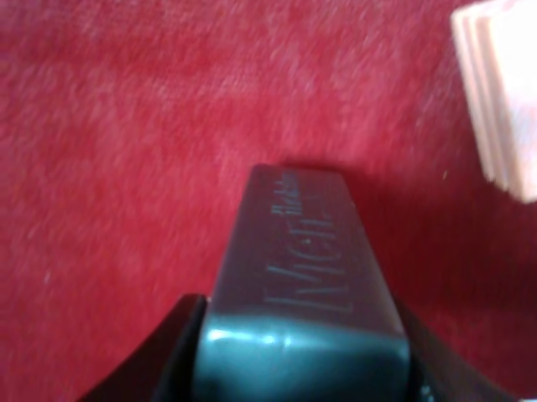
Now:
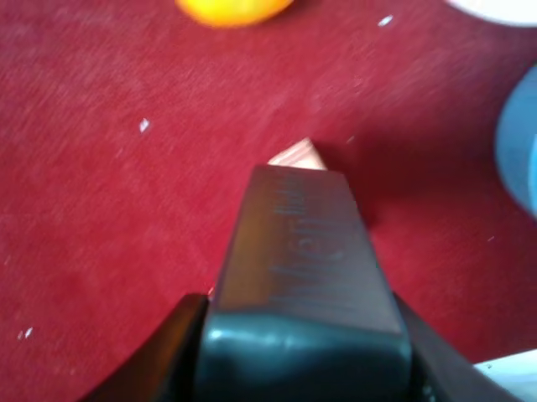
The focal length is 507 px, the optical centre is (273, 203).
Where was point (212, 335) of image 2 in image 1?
moved
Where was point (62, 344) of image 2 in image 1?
[38, 240]
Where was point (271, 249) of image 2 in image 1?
moved
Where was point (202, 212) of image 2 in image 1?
[322, 72]
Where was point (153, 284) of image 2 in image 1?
[209, 175]
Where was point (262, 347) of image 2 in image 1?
moved
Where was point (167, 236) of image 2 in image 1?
[254, 99]
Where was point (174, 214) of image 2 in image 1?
[278, 64]
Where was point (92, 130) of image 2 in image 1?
out of view
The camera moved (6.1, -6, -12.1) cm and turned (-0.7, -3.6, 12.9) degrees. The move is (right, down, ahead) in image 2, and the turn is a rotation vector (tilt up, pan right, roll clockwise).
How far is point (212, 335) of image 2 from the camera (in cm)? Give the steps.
Match in image 1: it moved, so can't triangulate
Depth ~ 7.9 cm
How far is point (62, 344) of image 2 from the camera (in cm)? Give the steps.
Match in image 1: (38, 240)
Lens distortion: small
Corrected for the turn = (38, 240) rotated by (0.7, 3.6, -12.9) degrees = (89, 280)
Disparity in y = 280 - 344 = -64 px
Pixels from centre = 280 - 203 = 77 px
Depth = (focal length * move down - pixels from centre * move ahead) / disparity = (507 * (-6) - 77 * (-12.1)) / (-64) = (-3042 - (-931.7)) / (-64) = -2110.3 / (-64) = 33.0 cm
